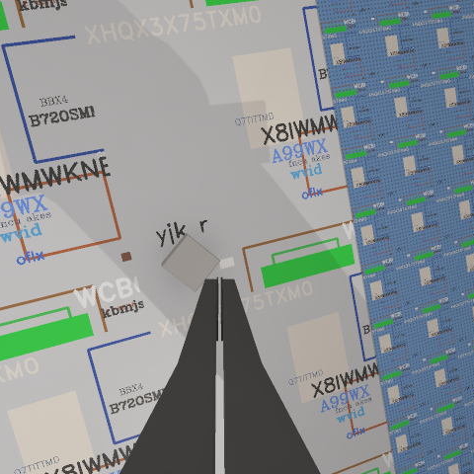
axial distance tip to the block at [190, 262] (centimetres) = 4.2
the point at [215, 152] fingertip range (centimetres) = 9.2
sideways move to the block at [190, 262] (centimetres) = 1.7 left
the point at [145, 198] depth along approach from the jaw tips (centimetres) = 6.8
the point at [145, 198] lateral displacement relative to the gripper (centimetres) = 4.2 left
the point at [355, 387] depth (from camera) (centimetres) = 23.9
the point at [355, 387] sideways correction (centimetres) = 9.1 right
